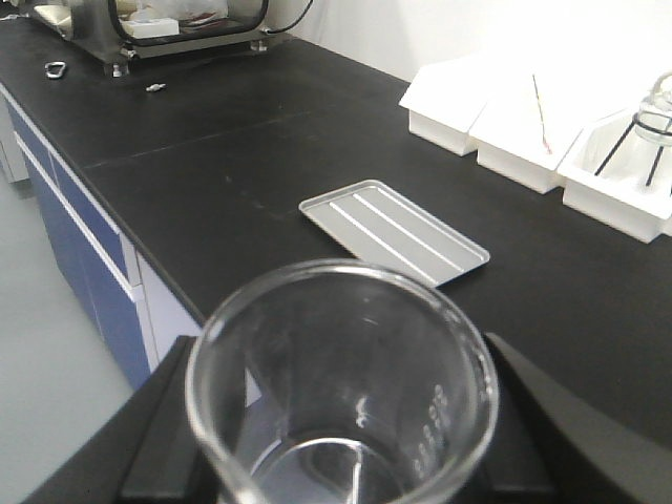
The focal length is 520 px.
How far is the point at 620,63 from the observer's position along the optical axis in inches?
34.10

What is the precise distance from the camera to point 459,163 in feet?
2.92

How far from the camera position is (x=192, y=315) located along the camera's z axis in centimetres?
58.5

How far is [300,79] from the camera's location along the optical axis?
1.22m

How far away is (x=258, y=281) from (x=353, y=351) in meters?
0.03

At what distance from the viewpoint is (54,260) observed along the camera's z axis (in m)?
1.76

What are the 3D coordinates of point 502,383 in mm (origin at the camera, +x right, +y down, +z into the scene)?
(34, 30, 107)

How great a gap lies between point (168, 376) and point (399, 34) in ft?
4.02

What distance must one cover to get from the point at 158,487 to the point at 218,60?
1.33 meters

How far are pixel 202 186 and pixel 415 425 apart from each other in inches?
28.39

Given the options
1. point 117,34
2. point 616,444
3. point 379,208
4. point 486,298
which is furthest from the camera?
point 117,34

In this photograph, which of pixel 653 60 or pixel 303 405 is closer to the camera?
pixel 303 405

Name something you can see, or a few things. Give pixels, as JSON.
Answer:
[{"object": "beaker", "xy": [341, 390]}]

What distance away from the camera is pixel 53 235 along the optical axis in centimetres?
147.6

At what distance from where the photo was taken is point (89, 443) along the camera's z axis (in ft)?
0.28

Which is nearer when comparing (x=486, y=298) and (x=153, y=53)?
(x=486, y=298)

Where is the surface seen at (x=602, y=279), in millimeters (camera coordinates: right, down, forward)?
(327, 53, 650)

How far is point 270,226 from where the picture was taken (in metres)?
0.71
